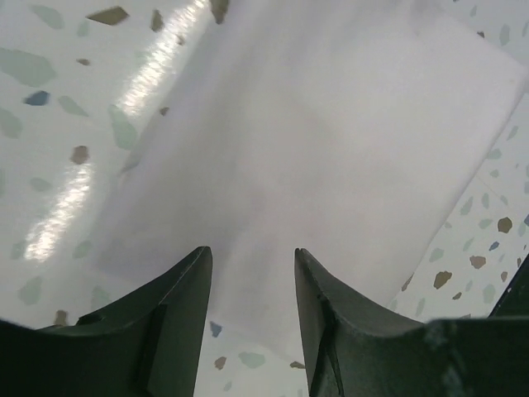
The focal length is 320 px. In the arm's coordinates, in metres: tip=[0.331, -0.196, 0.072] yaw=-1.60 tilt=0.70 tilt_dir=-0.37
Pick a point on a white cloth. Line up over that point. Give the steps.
White cloth: at (331, 126)
Spot straight below the gripper: (230, 223)
Gap right in the image: about 0.067 m
Gap up in the image: about 0.061 m
Image right, in the arm's axes = (cos(yaw), sin(yaw)) = (cos(-1.60), sin(-1.60)) = (-0.029, -1.000)
Image up, in the arm's axes = (-sin(yaw), cos(yaw)) = (1.000, -0.029)
Move = gap right * image right + gap up * image up = 0.067 * (-0.029, -1.000) + 0.061 * (1.000, -0.029) = (0.059, -0.069) m
Goal = tip + move = (0.331, -0.196) + (0.059, -0.069) = (0.390, -0.265) m
Length of the move = sqrt(0.059^2 + (-0.069)^2) = 0.091 m
Already lined up (within 0.02 m)? 0.091 >= 0.02, so no
